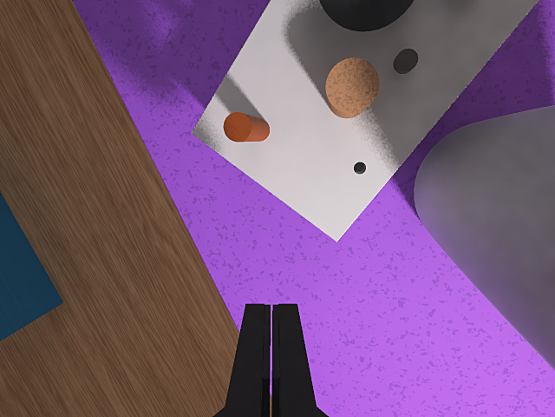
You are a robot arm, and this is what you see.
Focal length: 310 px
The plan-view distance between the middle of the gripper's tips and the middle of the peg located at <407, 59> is 12.5 centimetres.
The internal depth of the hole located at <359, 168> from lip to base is 1.4 centimetres.
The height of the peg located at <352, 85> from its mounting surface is 3.7 centimetres.
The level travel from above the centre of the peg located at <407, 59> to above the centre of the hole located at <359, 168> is 5.9 centimetres.
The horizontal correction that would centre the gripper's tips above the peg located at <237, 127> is 8.1 centimetres.
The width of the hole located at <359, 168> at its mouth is 0.7 centimetres.
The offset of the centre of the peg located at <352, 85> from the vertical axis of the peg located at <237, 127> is 5.4 centimetres.
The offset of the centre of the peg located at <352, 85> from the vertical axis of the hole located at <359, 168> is 4.0 centimetres.
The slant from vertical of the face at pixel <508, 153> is 1 degree.
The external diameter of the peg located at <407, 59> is 1.1 centimetres.
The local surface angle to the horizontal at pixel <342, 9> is 90 degrees.
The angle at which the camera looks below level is 74 degrees.
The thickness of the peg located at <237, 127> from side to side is 1.3 centimetres.
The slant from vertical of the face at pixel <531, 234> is 0 degrees.
